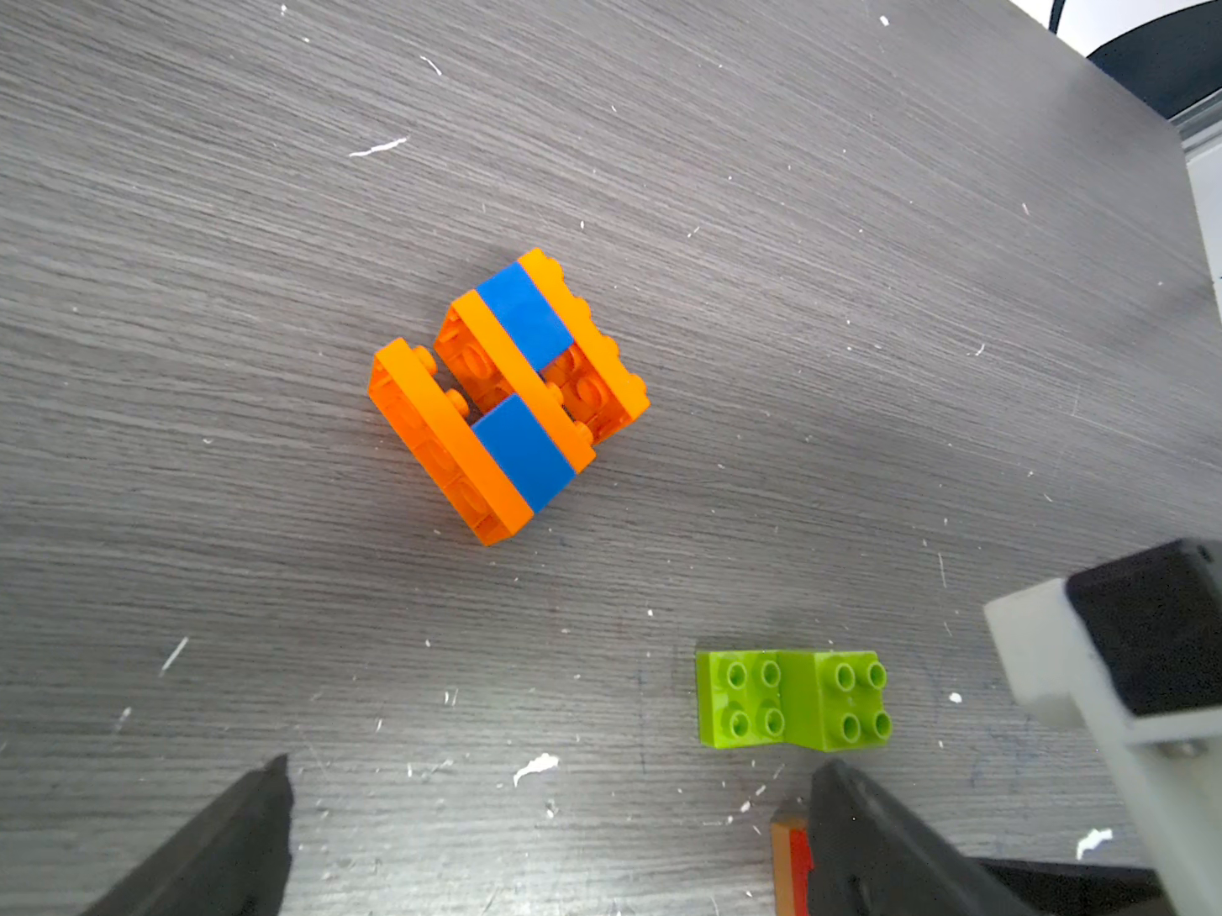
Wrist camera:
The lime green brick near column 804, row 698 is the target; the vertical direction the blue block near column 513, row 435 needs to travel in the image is down.
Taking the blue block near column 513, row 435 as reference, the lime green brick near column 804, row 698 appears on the right side in the photo.
